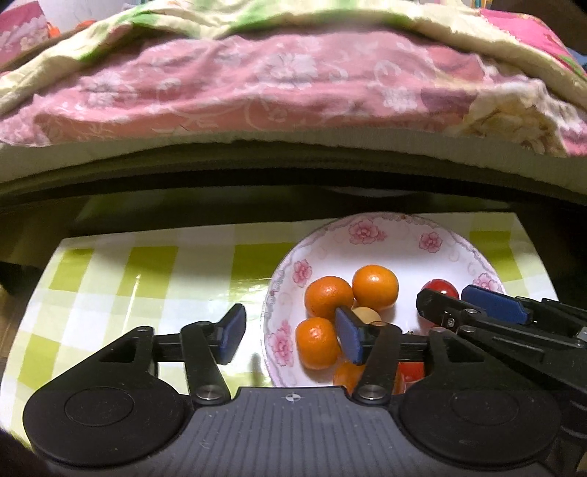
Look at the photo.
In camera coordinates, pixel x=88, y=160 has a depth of 21.8 cm.
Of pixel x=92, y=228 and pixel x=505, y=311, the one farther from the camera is pixel x=92, y=228.
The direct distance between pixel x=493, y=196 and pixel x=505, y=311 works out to 14.1 cm.
